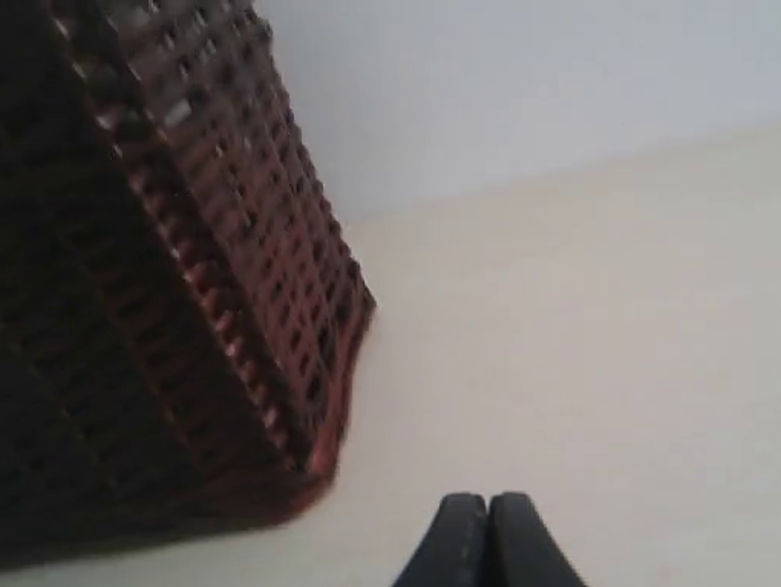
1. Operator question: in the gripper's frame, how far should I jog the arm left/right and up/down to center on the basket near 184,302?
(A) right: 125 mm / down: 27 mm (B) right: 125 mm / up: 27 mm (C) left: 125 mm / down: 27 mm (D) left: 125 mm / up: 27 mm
(C)
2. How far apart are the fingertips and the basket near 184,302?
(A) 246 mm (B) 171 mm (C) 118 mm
(A)
